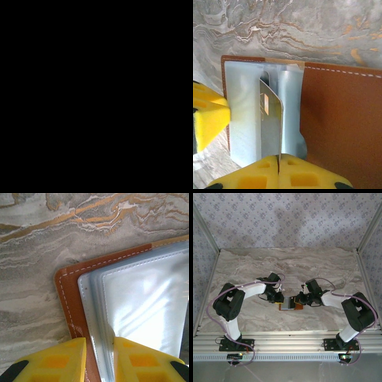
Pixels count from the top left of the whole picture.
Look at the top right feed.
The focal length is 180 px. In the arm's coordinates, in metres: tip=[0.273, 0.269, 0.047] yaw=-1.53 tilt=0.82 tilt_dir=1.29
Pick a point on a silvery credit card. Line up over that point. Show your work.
Silvery credit card: at (271, 119)
Spot straight below the gripper: (309, 145)
Error right in the image: about -0.020 m
Error up in the image: about 0.016 m
Image right, in the arm's axes = (cos(yaw), sin(yaw)) = (cos(-1.53), sin(-1.53)) = (0.041, -0.999)
Image up, in the arm's axes = (-sin(yaw), cos(yaw)) = (0.999, 0.041)
Move = error right * image right + error up * image up = -0.020 * (0.041, -0.999) + 0.016 * (0.999, 0.041) = (0.015, 0.021) m
Goal = tip + move = (0.273, 0.269) + (0.015, 0.021) = (0.288, 0.290) m
Length of the move = sqrt(0.015^2 + 0.021^2) = 0.026 m
Lined up before the move (within 0.02 m)? 0.026 >= 0.02, so no
